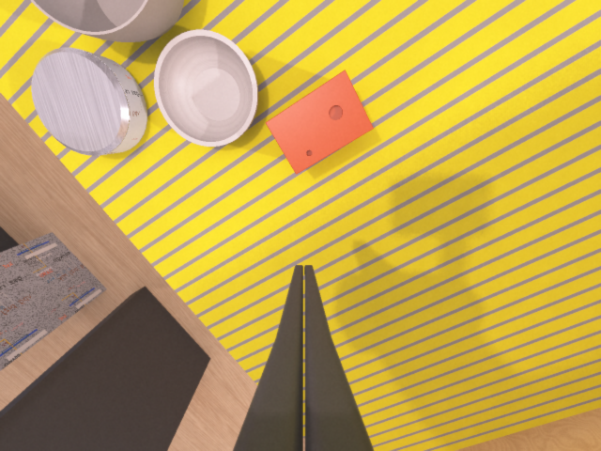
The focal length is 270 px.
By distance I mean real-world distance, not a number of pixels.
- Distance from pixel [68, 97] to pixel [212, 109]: 12 centimeters
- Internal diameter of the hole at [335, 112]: 1 centimeter
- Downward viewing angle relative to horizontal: 70°
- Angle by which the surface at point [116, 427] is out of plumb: 0°
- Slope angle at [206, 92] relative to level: 0°
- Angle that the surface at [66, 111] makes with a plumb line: 90°
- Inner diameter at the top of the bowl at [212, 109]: 8 centimeters
